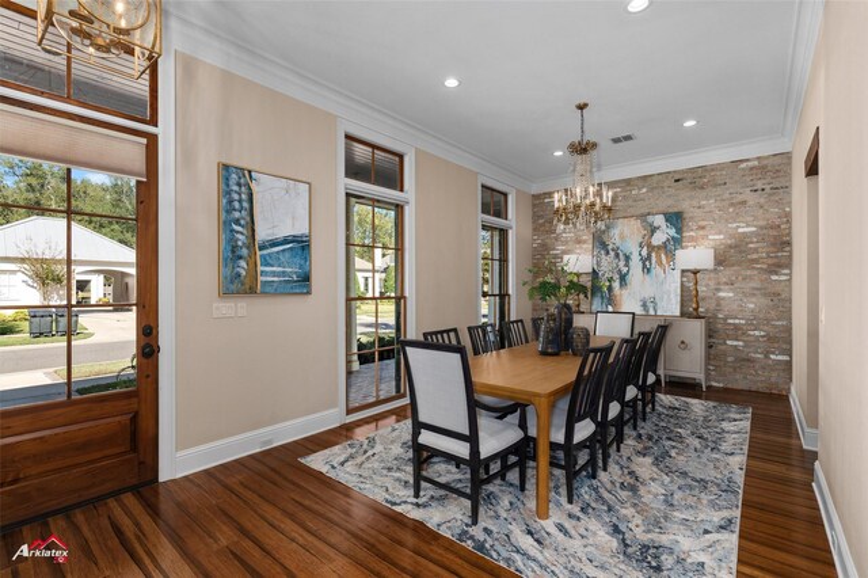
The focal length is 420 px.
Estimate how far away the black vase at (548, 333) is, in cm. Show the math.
Edge pixels: (549, 311), (549, 355)
Real size ≈ 36.9 cm
Apparent size = 355 - 311 = 44 px
Distance = focal length × real size / apparent size = 420 × 36.9 / 44 = 352.2 cm
